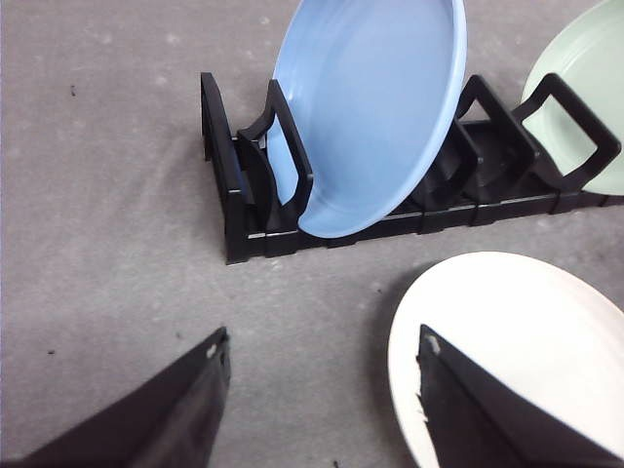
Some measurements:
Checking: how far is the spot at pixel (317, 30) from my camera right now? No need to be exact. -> It's 35 cm away.
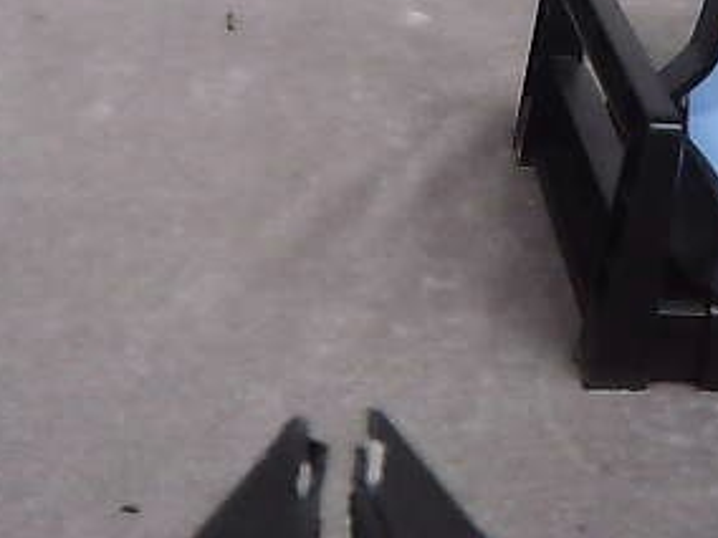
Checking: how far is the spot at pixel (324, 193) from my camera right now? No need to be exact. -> It's 36 cm away.
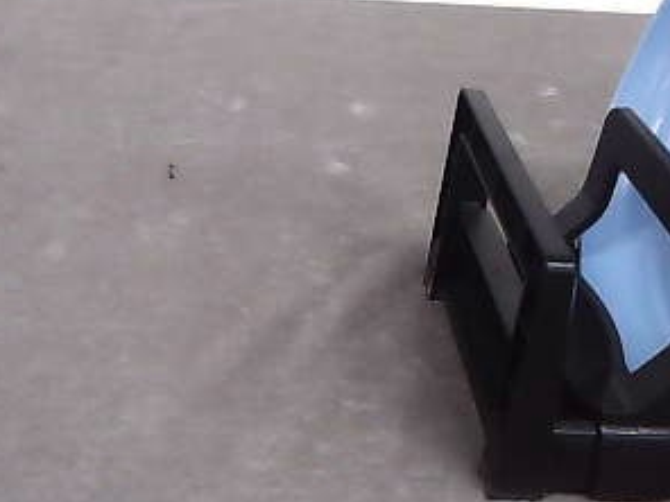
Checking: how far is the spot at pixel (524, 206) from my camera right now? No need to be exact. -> It's 29 cm away.
